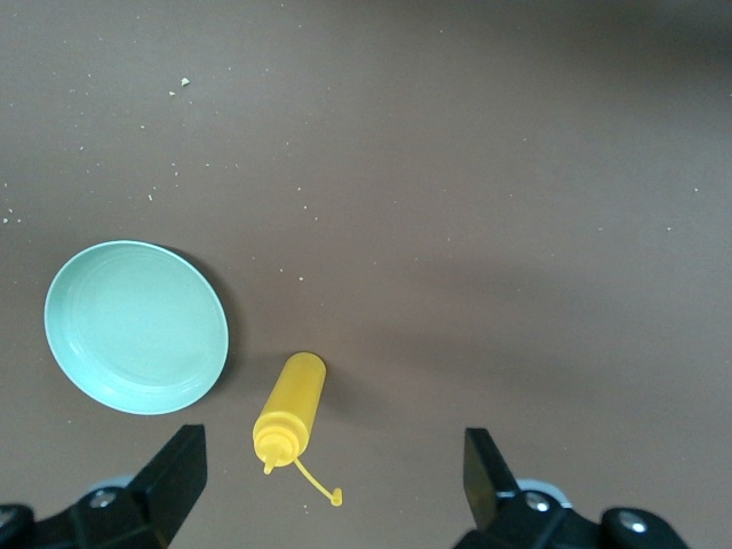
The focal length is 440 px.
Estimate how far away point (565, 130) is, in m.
0.430
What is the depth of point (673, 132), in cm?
42.6
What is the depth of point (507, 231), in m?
0.456
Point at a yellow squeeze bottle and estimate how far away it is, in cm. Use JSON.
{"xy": [283, 426], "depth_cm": 35.5}
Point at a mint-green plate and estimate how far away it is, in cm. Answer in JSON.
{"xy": [138, 332], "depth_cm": 49.4}
